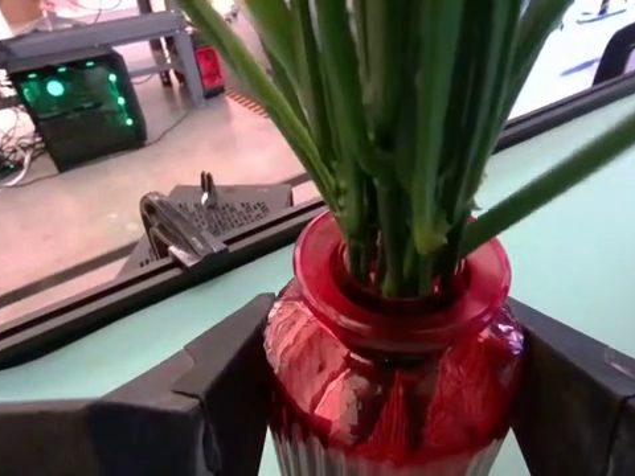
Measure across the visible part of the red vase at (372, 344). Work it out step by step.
Physical size ≈ 4.9 cm
Edge pixels: (265, 344), (523, 344)
Size in pixels = 523 - 265 = 258 px
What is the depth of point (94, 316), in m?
0.23
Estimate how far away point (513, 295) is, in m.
0.24
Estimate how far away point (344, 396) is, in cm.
7.3
